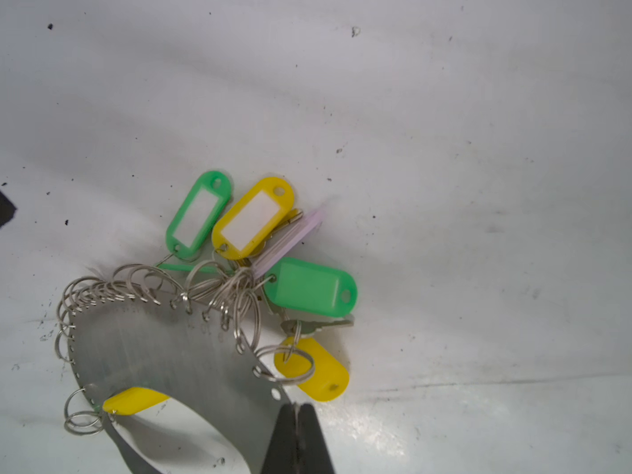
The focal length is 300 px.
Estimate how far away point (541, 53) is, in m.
0.128
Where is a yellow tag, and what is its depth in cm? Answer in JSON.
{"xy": [138, 398], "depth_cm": 15.3}
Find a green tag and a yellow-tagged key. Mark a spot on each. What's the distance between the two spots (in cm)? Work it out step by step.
Green tag: at (307, 287), depth ≈ 14.1 cm
Yellow-tagged key: at (242, 229), depth ≈ 15.1 cm
Offset in the image plane ≈ 4.2 cm
Depth offset = 15.1 - 14.1 = 1.0 cm
Distance = √(offset in the image plane² + depth offset²) = √(4.2² + 1.0²) = 4.3 cm
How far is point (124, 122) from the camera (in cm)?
17.7
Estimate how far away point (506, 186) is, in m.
0.135
